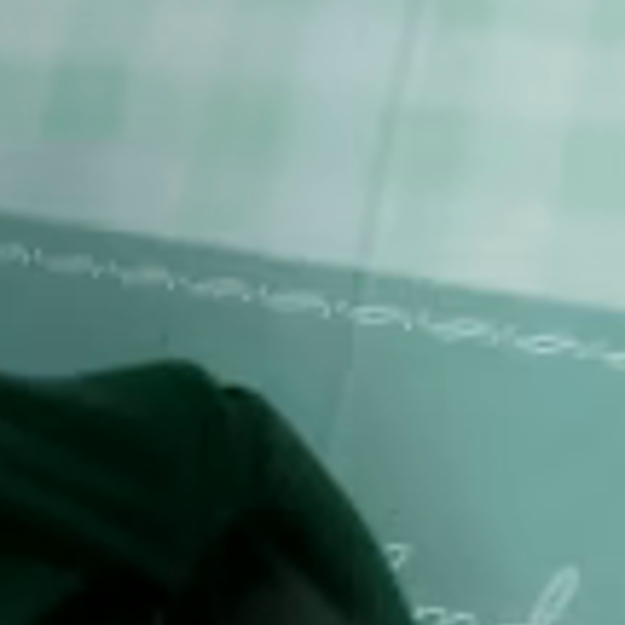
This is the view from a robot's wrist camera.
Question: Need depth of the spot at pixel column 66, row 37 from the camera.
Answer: 61.3 centimeters.

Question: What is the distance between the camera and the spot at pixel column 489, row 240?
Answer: 56.3 centimeters.

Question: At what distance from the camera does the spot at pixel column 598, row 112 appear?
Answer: 57.0 centimeters.

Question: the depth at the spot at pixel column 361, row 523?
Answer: 54.4 centimeters.

